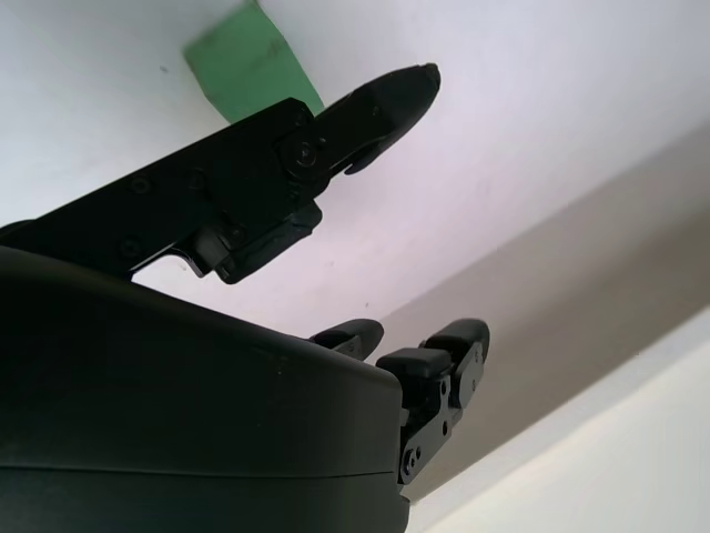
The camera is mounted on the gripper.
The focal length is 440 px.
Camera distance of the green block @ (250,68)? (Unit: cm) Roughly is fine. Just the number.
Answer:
22
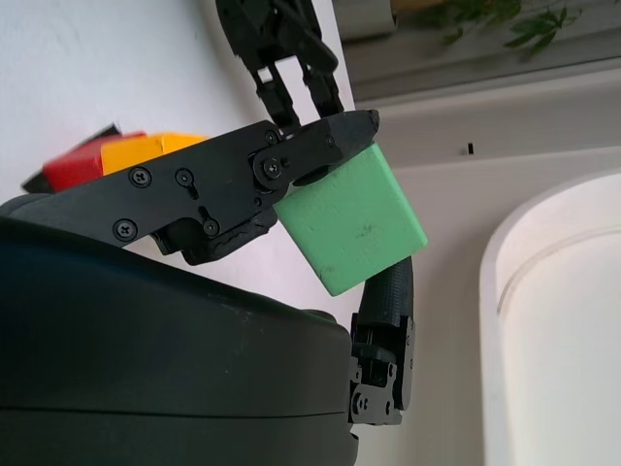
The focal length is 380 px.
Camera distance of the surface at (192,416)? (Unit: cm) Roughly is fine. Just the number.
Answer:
6
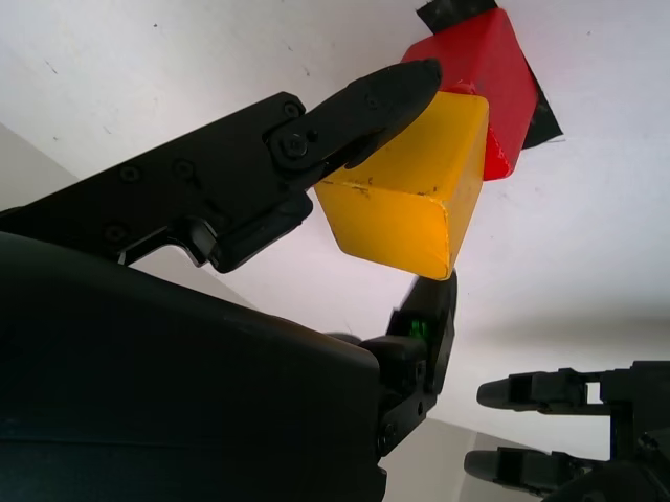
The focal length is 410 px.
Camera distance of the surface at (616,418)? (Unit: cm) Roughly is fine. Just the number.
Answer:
22
